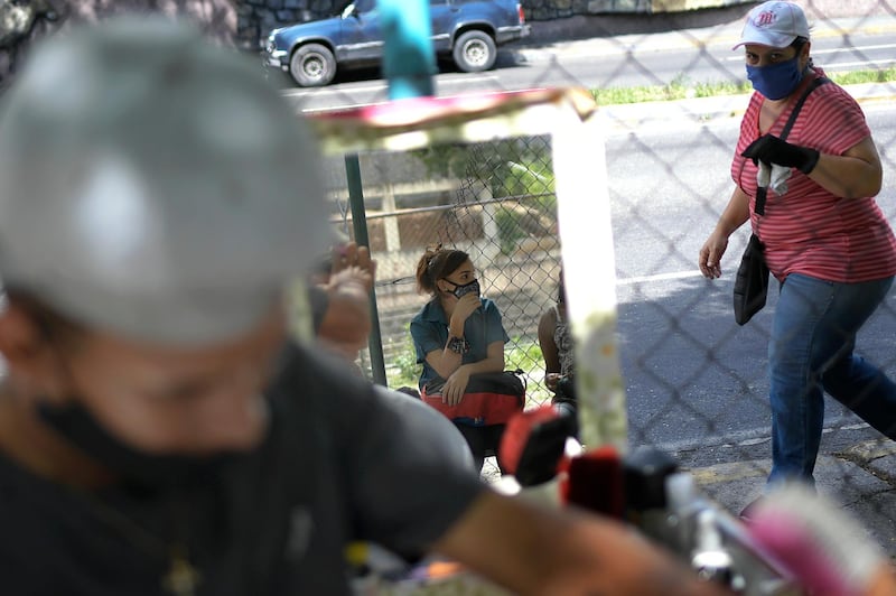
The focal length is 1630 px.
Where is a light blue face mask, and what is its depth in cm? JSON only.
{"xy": [776, 77], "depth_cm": 479.4}
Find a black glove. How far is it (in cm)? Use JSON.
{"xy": [782, 154], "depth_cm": 464.1}
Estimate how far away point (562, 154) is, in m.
3.095
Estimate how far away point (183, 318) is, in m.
2.391
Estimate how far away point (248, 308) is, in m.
2.417
